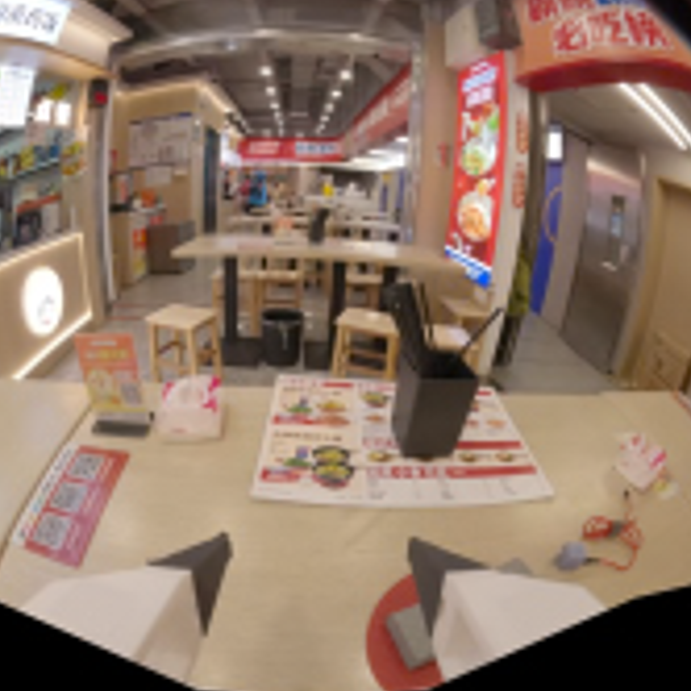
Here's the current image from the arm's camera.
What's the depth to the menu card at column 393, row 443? 0.52 m.
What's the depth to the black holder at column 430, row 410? 0.45 m from the camera.
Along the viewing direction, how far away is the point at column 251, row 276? About 2.52 m from the camera.
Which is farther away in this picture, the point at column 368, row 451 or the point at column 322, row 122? The point at column 322, row 122 lies farther out.
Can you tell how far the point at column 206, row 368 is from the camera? The point at column 206, row 368 sits about 2.18 m away.
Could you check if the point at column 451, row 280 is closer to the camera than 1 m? no
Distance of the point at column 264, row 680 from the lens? It's roughly 0.19 m from the lens.
